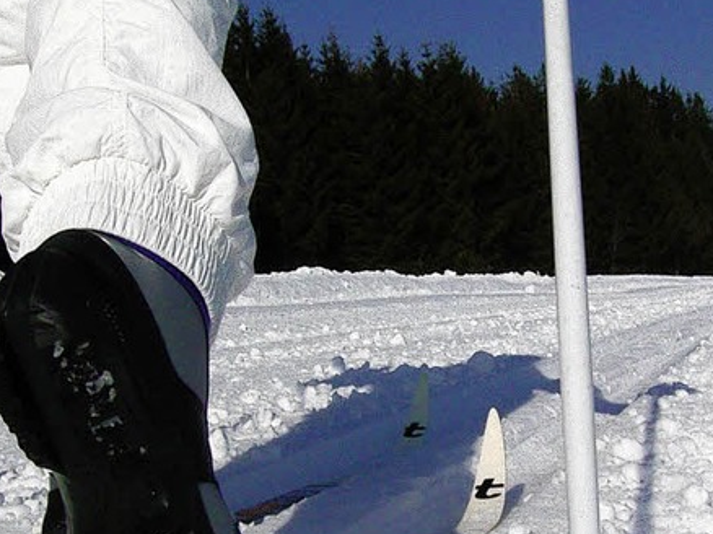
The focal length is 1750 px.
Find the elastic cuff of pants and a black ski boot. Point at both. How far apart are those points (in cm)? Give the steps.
Elastic cuff of pants: at (142, 223), depth: about 116.4 cm
Black ski boot: at (119, 459), depth: about 113.2 cm
Difference in the image plane: about 15.1 cm
Depth difference = 116.4 - 113.2 = 3.2 cm
Straight-line distance = sqrt(difference in the image plane^2 + depth difference^2) = sqrt(15.1^2 + 3.2^2) = 15.4 cm
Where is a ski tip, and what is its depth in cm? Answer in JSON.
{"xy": [487, 482], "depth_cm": 197.2}
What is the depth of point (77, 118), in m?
1.17
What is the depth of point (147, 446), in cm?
113.6
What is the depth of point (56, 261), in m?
1.12
